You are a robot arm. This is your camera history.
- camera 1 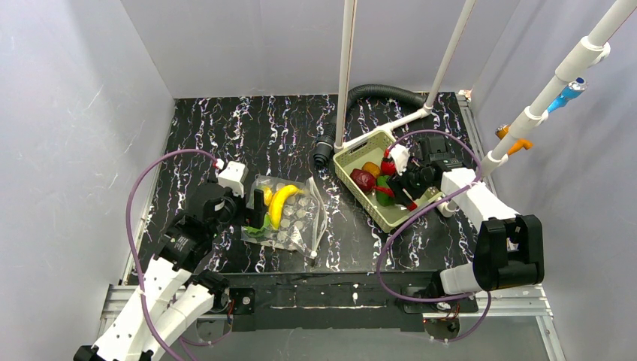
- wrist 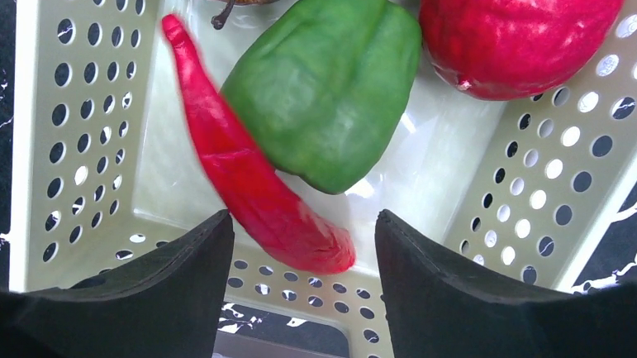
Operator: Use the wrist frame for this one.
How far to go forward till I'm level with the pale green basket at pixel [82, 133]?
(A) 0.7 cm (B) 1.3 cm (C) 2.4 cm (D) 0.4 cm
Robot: C
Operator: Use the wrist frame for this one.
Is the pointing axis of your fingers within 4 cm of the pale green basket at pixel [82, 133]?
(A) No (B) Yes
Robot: A
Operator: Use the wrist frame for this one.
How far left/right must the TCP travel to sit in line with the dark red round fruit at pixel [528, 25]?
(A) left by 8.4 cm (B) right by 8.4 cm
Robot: B
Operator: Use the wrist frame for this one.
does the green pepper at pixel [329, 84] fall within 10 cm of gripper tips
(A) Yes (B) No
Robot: A
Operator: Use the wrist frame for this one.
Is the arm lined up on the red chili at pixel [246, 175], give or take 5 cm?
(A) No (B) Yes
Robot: B
